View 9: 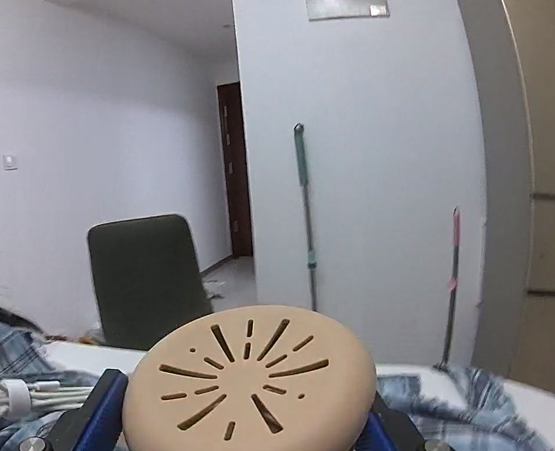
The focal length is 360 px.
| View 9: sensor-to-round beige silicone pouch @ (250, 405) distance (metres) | 0.09 |
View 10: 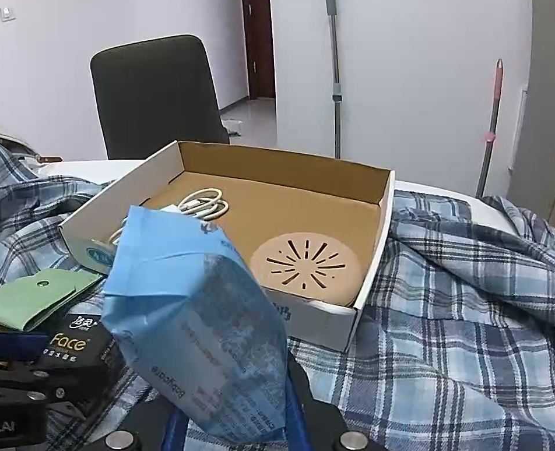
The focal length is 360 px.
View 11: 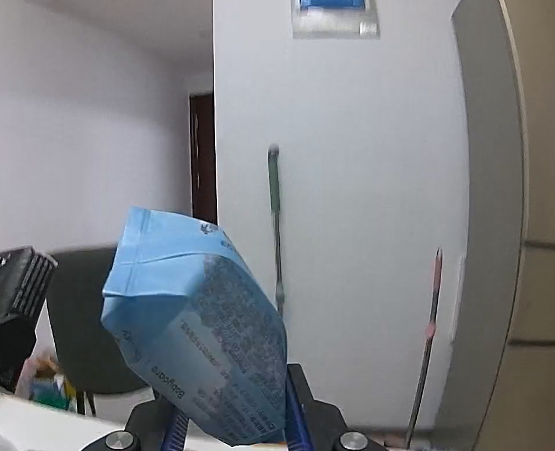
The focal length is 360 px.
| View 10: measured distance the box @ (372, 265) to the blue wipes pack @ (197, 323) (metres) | 0.16 |
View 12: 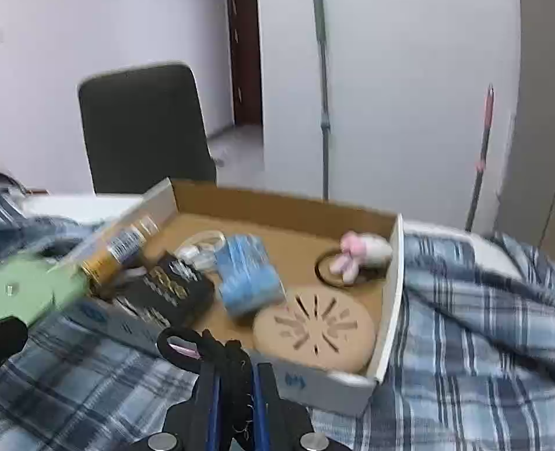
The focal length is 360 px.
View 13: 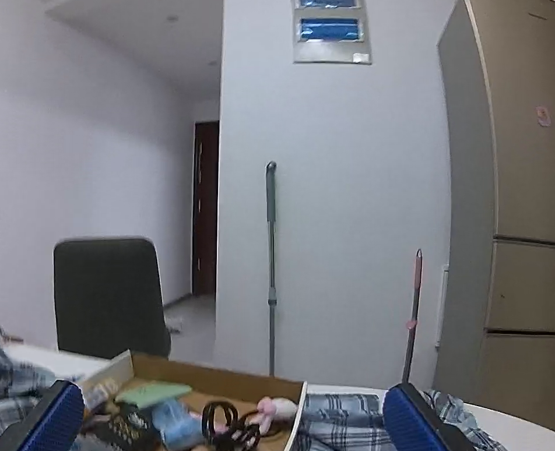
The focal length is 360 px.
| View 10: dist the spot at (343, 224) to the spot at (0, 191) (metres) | 0.34 |
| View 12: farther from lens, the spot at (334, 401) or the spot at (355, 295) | spot at (355, 295) |
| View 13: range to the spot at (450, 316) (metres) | 1.21 |
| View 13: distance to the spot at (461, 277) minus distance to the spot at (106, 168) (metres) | -1.49 |
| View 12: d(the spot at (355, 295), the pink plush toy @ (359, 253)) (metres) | 0.03 |
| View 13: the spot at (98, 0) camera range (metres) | 1.83 |
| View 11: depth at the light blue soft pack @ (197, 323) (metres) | 0.07 |
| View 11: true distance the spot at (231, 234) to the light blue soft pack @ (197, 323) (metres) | 1.32 |
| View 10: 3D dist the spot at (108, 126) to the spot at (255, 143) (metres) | 1.90 |
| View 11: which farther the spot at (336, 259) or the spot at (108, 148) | spot at (108, 148) |
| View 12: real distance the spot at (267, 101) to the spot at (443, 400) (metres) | 1.30 |
